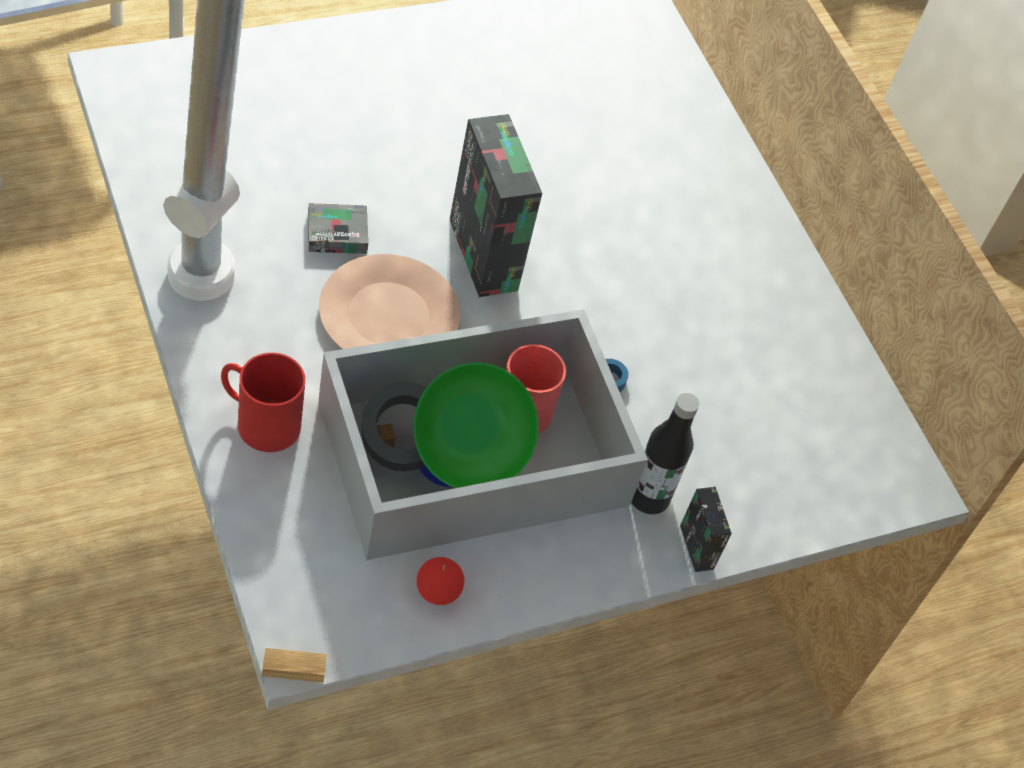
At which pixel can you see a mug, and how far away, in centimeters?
(270,387), 236.1 centimeters

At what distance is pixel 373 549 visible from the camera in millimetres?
2247

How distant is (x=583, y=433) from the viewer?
2436 mm

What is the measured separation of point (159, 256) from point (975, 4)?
6.191 feet

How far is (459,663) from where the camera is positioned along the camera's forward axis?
2956mm

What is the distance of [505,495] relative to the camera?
7.347 feet

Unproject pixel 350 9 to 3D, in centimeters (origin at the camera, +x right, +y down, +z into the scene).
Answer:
(-36.7, -85.0, 387.0)

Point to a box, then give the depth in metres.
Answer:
(705, 529), 2.276 metres

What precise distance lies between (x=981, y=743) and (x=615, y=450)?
3.614 feet

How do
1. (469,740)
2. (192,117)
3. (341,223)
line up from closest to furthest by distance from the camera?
(192,117), (341,223), (469,740)

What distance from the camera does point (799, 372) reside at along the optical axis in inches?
101.01

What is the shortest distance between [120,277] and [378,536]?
1320 mm

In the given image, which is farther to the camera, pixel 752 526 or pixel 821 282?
pixel 821 282

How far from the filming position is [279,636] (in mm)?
2181

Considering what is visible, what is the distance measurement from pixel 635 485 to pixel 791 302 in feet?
1.600

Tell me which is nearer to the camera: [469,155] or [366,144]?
[469,155]

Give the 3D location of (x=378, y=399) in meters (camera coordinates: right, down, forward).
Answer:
(-0.180, 0.021, 2.305)

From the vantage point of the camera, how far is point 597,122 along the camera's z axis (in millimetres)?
2810

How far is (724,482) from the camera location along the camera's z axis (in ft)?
7.963
